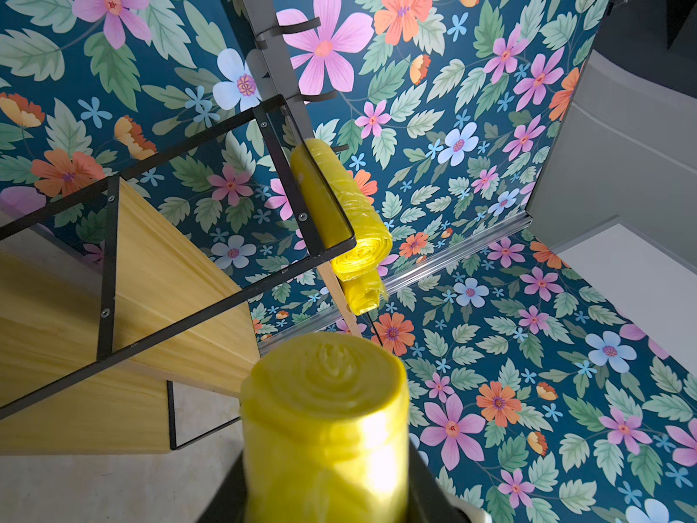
is the camera less than 9.7 inches away from the spot at <655, 450>
No.

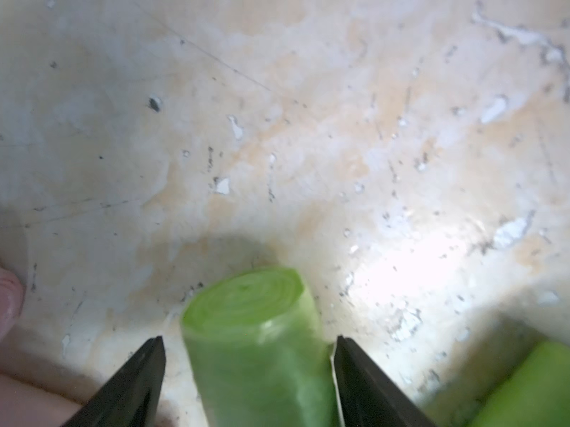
is the camera less than 9 inches away from the spot at <363, 277>
Yes.

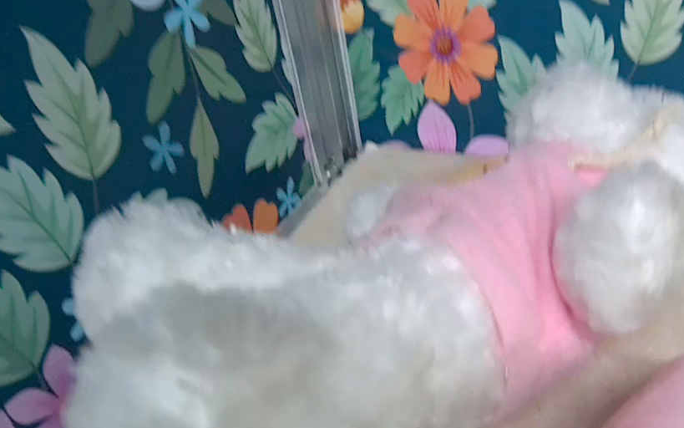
is the camera less than 4.7 inches away from the spot at <451, 376>
No.

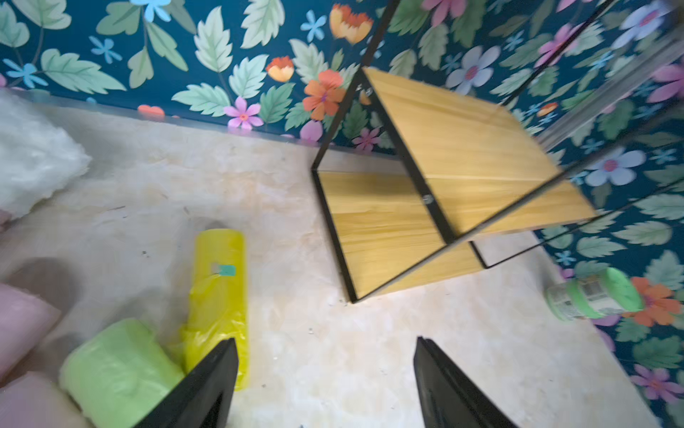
is the camera less than 5 inches away from the spot at <156, 267>
No.

